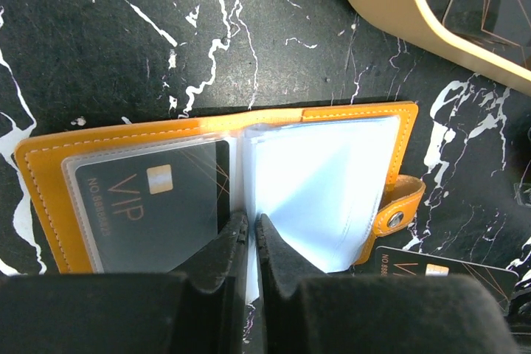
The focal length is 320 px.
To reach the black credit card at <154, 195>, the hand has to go left.
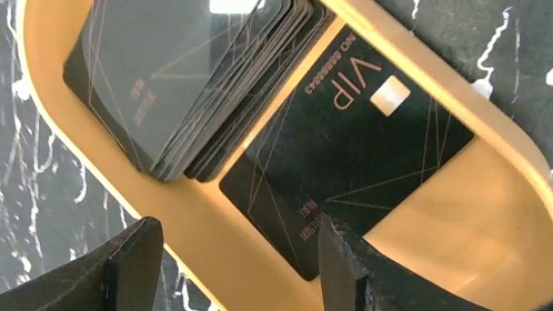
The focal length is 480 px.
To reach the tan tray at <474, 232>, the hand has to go right.
